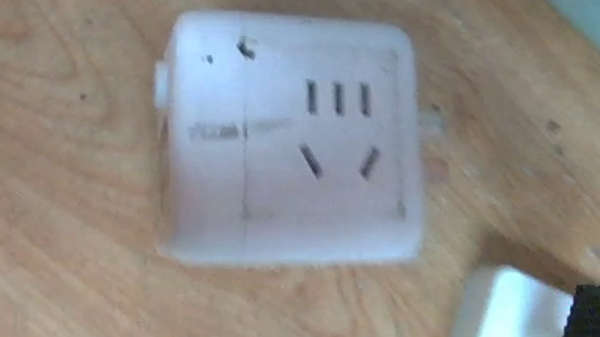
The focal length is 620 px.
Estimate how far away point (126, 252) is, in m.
0.175
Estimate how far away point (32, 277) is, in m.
0.168
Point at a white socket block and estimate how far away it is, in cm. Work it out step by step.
Pixel: (292, 133)
Opposite edges: (162, 137), (419, 137)
Span in pixels = 419 - 162 = 257 px
Real span ≈ 5.8 cm
Distance from the camera = focal length * real span / span in pixels = 620 * 5.8 / 257 = 14.0 cm
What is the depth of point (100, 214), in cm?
17.6
